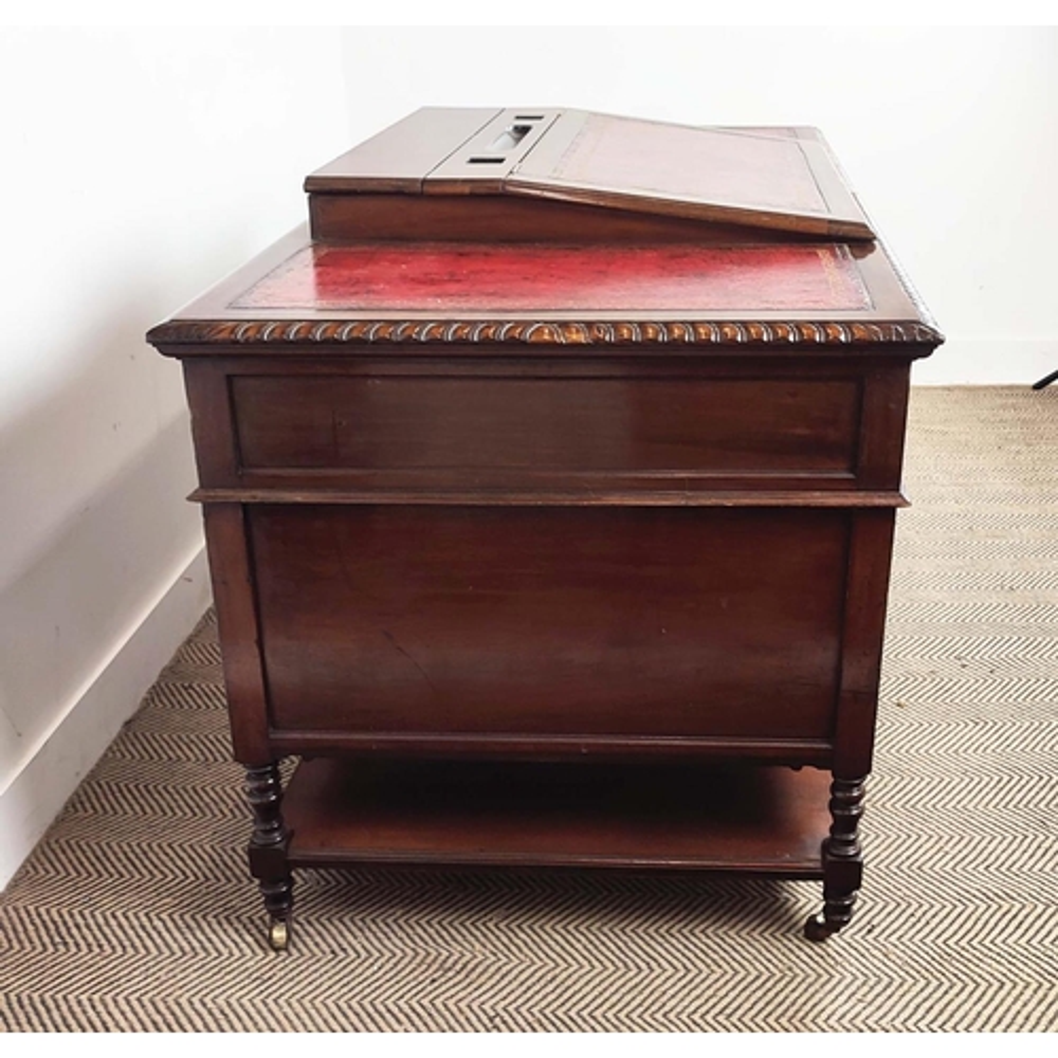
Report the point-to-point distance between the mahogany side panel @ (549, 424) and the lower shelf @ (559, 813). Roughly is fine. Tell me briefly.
~0.5 meters
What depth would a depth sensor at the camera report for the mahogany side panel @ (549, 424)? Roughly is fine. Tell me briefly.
About 1.6 meters from the camera.
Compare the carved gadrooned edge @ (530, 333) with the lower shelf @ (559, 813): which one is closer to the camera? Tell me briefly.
The carved gadrooned edge, it seems.
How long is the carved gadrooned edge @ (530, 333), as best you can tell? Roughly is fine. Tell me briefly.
0.7 meters, roughly.
